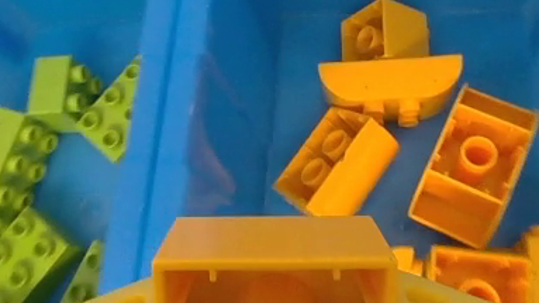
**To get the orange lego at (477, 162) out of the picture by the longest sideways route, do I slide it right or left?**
Left.

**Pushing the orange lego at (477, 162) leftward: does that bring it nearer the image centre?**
Yes.

